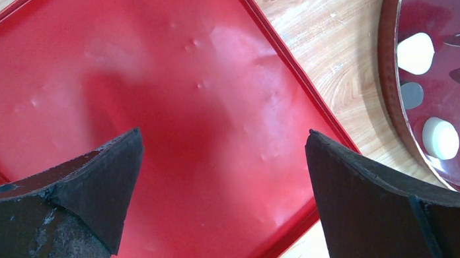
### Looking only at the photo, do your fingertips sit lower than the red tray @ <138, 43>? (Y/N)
Y.

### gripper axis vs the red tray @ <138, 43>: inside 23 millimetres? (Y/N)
N.

